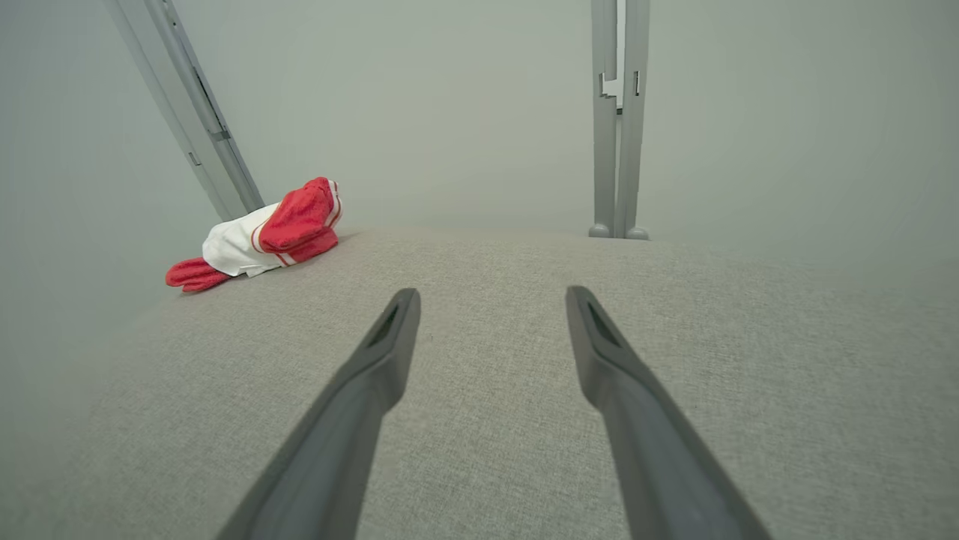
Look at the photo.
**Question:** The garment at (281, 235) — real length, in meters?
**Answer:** 0.238 m

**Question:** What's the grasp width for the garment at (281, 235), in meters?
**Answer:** 0.074 m

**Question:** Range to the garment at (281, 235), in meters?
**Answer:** 0.443 m

